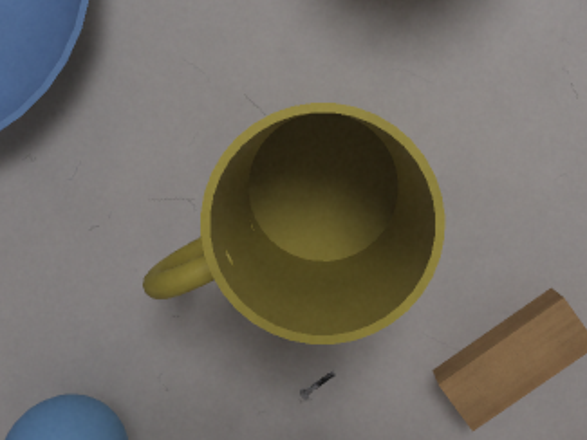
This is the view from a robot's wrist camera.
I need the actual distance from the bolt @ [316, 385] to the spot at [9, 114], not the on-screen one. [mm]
187

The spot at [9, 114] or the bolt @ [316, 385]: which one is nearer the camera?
spot at [9, 114]

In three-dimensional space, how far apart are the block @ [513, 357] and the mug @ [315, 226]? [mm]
110

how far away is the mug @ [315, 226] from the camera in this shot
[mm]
331

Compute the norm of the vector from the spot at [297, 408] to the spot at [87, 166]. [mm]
156

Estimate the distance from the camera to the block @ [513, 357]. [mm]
322

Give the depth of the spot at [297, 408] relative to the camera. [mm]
350

